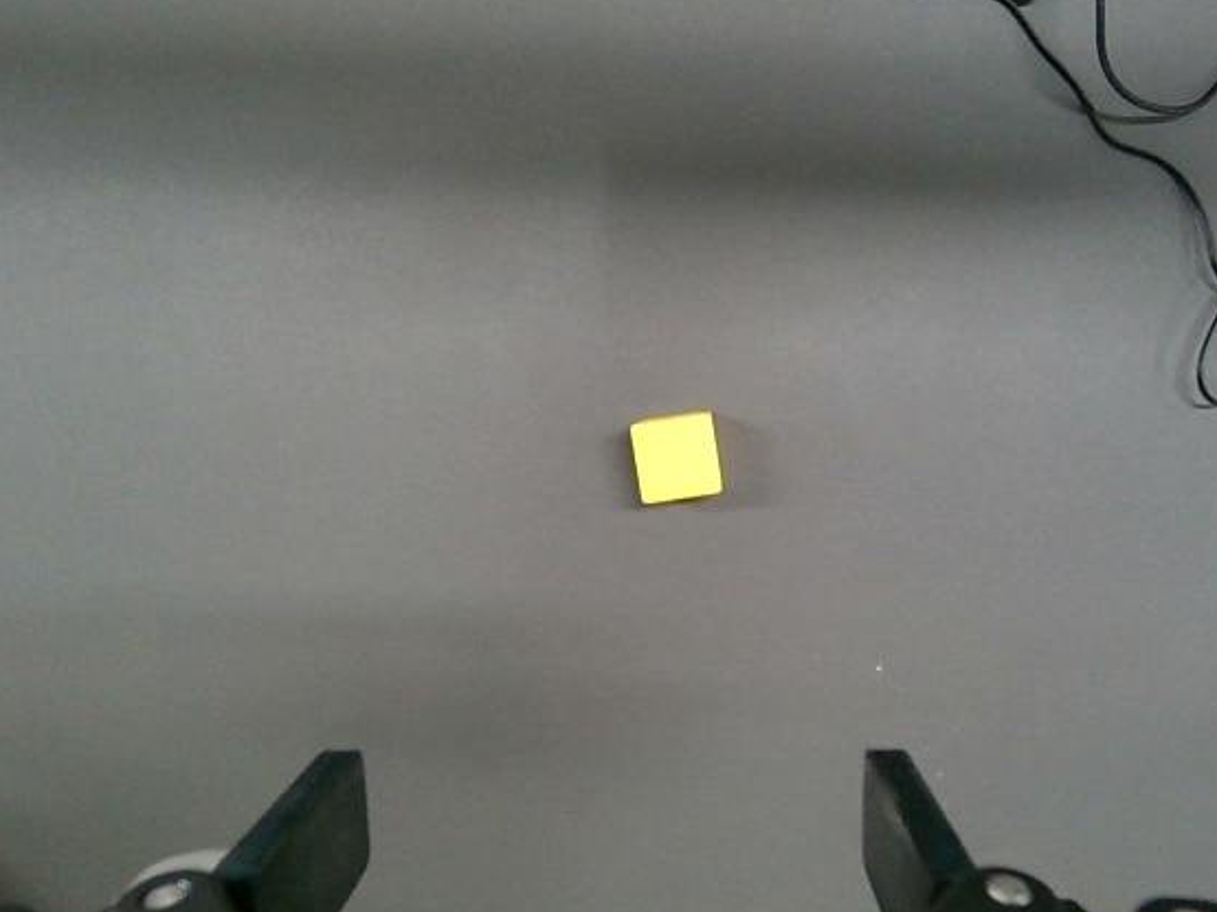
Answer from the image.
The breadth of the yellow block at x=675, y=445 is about 5.0 centimetres.
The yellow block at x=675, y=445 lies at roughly 52.0 centimetres from the camera.
